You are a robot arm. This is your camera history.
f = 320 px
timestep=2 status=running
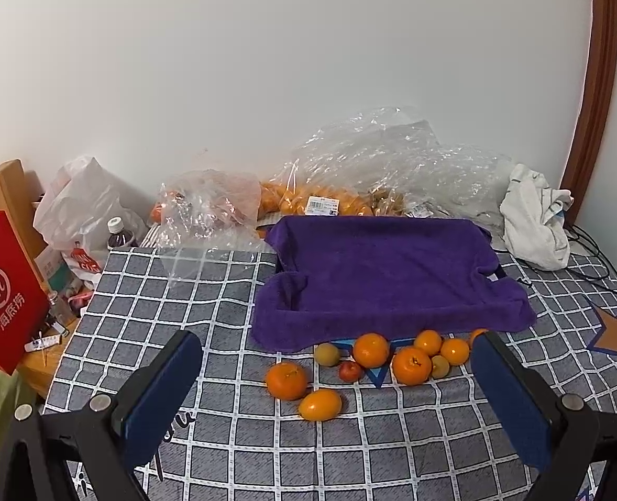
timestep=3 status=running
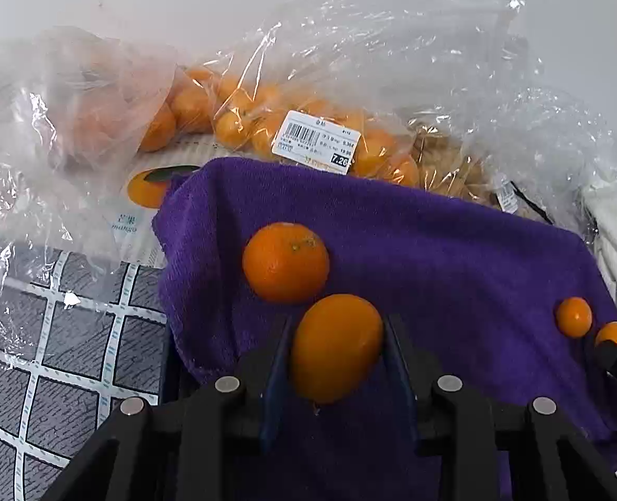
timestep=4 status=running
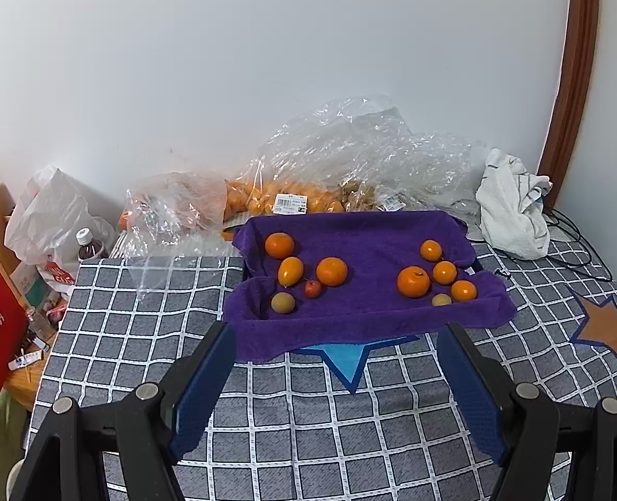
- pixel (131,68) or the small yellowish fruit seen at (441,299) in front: The small yellowish fruit seen at (441,299)
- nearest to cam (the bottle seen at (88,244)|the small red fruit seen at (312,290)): The small red fruit
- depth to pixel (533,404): 60 millimeters
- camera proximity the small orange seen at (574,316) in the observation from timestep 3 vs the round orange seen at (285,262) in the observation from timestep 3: The round orange
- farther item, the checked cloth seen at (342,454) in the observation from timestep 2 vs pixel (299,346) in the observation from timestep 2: Pixel (299,346) in the observation from timestep 2
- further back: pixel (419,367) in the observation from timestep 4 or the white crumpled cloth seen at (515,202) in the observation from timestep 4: The white crumpled cloth seen at (515,202) in the observation from timestep 4
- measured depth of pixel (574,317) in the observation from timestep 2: 358 millimeters
